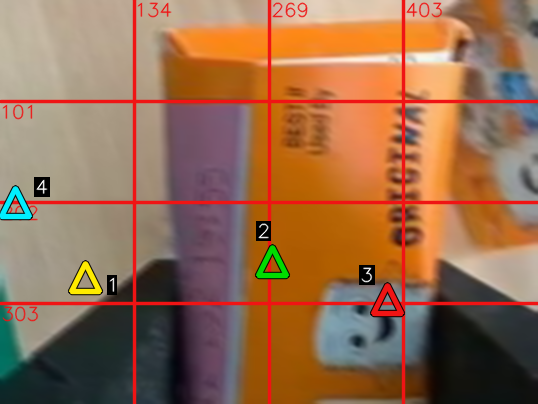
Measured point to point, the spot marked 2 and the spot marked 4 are 144 mm apart.
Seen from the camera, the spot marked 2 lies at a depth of 89 mm.
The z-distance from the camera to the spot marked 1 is 217 mm.
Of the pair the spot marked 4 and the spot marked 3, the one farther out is the spot marked 4.
